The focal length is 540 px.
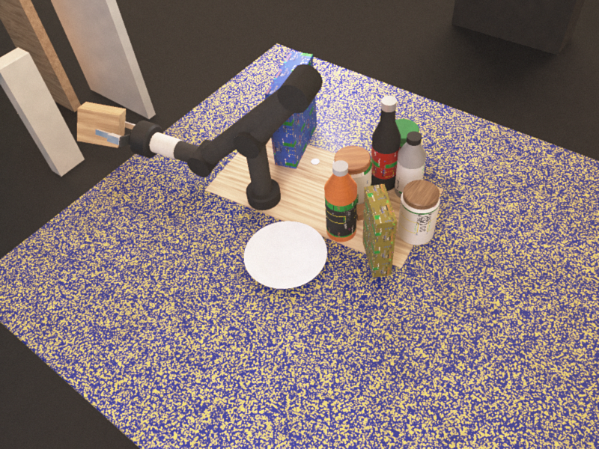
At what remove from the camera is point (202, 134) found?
4.561ft

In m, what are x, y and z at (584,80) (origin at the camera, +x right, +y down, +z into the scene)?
(1.271, -0.643, 2.390)

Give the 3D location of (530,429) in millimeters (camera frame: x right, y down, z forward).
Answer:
(374, 332, 867)

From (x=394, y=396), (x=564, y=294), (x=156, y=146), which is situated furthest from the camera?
(x=156, y=146)

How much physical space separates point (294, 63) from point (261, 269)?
46.7 cm

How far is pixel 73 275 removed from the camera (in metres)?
1.130

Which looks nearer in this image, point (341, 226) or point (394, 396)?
point (394, 396)

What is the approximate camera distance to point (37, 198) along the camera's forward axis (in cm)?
216.0

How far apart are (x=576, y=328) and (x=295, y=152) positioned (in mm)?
682

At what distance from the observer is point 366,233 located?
1.061m

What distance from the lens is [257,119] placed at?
3.312 ft

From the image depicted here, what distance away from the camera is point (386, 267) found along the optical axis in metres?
1.048

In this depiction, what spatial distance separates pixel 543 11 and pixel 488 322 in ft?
6.503

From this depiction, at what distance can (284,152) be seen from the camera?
125.1cm

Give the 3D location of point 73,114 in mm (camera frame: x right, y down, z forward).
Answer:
(-1056, -515, 2498)

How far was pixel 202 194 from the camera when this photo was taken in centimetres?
125.4

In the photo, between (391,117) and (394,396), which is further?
(391,117)

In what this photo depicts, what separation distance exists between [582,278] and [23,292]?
112.4cm

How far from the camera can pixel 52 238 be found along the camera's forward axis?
1.200 meters

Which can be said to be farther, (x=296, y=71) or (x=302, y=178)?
(x=302, y=178)

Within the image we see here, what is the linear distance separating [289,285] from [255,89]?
2.209 ft

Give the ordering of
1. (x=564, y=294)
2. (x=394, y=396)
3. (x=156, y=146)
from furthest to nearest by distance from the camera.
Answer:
(x=156, y=146) → (x=564, y=294) → (x=394, y=396)

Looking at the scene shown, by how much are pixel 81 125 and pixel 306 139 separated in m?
0.531
